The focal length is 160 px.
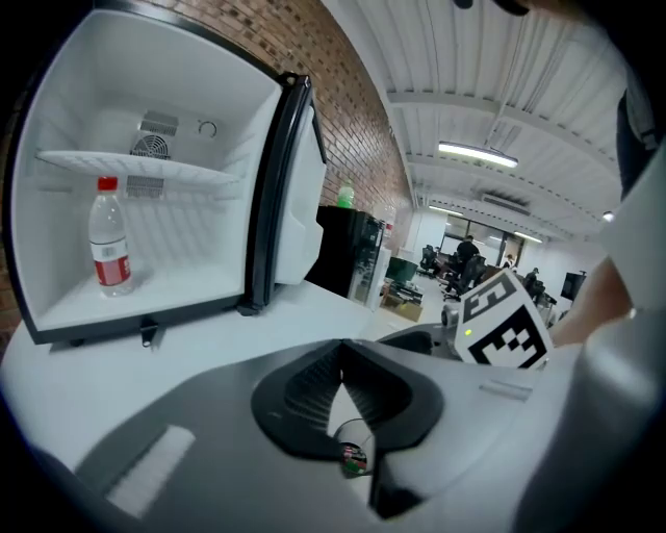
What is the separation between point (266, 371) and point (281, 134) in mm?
320

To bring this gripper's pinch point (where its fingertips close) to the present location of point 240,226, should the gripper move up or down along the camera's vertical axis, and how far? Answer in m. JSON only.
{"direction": "up", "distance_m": 0.122}

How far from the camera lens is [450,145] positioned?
1603 mm

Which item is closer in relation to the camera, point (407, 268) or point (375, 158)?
point (375, 158)

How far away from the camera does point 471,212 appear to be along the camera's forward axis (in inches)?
151.93

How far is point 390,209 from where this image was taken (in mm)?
1581

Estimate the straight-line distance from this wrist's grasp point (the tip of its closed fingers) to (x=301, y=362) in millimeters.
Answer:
45

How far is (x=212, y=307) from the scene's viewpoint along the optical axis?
0.241 metres

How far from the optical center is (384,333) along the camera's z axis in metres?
1.548

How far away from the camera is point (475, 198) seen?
10.421ft

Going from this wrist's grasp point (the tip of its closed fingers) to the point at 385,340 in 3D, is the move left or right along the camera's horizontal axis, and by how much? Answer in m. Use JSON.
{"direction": "right", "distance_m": 0.062}

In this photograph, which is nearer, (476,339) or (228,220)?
(476,339)

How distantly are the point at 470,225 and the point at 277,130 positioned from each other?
573.1 centimetres

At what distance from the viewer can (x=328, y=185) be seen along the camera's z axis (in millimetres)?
1025

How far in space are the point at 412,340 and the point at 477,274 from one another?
3.669m

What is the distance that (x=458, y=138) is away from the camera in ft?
5.791

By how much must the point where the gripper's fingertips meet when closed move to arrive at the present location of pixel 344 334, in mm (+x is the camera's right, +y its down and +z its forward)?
(9, 100, 210)

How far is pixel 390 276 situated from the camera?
275.6 cm

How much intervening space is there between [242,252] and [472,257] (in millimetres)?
3891

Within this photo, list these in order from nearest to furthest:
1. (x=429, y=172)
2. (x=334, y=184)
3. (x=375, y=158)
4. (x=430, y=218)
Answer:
1. (x=334, y=184)
2. (x=375, y=158)
3. (x=429, y=172)
4. (x=430, y=218)

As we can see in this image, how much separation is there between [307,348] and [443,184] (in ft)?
16.187

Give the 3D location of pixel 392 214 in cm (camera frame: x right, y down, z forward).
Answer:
(60.5, -53.0, 161.0)

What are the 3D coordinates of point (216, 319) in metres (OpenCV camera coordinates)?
(-0.234, 0.108, 0.253)

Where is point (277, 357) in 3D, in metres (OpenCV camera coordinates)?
(-0.034, 0.053, 0.078)

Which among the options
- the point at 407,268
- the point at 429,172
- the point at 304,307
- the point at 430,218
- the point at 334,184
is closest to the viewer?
the point at 304,307

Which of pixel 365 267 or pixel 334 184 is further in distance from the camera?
pixel 334 184

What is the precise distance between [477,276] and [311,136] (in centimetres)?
376.9
